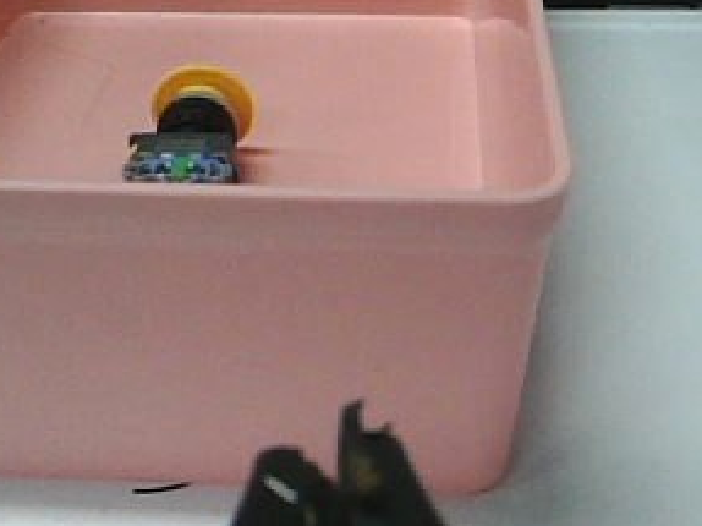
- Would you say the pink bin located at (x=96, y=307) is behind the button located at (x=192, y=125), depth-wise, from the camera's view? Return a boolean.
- false
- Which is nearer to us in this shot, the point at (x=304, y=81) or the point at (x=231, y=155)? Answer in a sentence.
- In this photo, of the point at (x=304, y=81) and the point at (x=231, y=155), the one closer to the camera is the point at (x=231, y=155).
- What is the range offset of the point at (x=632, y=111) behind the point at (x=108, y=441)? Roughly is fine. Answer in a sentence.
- The extra depth of the point at (x=632, y=111) over the point at (x=108, y=441) is 18 cm.
